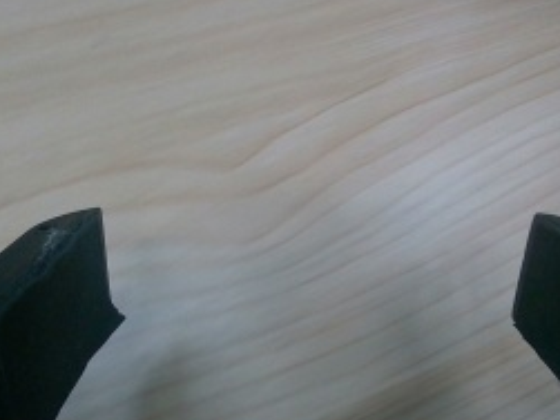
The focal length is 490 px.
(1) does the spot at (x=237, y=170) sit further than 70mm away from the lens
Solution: Yes
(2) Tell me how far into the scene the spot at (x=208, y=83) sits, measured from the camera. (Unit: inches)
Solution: Depth: 6.4in.
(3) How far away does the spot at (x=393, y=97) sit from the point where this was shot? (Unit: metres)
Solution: About 0.158m from the camera.
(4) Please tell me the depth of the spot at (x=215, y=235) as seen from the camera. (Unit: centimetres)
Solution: Somewhere near 13.1cm.
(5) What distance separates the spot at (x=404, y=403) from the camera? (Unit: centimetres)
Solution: Around 10.9cm.
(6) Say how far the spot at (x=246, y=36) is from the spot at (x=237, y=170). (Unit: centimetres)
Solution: My estimate is 5.9cm.
